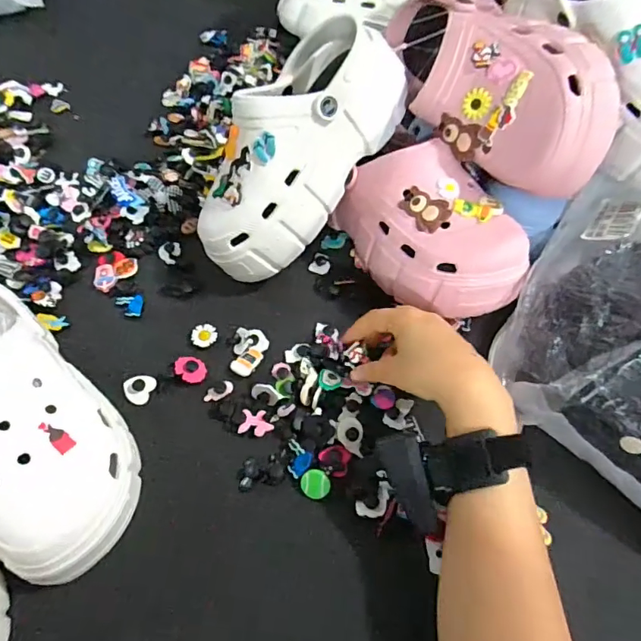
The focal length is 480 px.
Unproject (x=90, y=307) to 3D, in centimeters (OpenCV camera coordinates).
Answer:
(-22.9, -1.2, 47.5)

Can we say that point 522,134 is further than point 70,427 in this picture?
Yes

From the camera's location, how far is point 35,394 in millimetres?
329

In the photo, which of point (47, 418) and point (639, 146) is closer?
point (47, 418)

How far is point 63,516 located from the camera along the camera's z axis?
0.30 meters

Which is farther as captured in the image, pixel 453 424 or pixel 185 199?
pixel 185 199

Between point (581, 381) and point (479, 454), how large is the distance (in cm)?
11.3

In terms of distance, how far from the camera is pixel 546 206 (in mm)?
501

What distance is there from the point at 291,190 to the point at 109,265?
0.21m

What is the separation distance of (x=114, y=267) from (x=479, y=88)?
0.38 meters

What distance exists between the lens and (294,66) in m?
0.47

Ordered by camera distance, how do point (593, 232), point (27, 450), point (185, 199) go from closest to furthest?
point (27, 450), point (593, 232), point (185, 199)

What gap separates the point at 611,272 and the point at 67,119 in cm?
65.9

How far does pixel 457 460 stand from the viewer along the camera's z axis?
0.32 metres

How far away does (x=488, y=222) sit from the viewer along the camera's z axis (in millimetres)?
436

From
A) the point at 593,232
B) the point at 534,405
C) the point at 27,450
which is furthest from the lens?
the point at 593,232

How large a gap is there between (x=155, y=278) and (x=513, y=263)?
0.34 metres

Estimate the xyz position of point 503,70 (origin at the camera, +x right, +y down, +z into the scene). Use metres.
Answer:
(0.148, -0.201, 0.416)

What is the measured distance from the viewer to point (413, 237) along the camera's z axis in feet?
1.45

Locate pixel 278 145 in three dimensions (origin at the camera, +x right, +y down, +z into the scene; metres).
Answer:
(-0.037, -0.149, 0.428)

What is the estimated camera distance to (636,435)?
1.156 feet

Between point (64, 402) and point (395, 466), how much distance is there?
0.797ft

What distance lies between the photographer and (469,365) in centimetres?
34.2
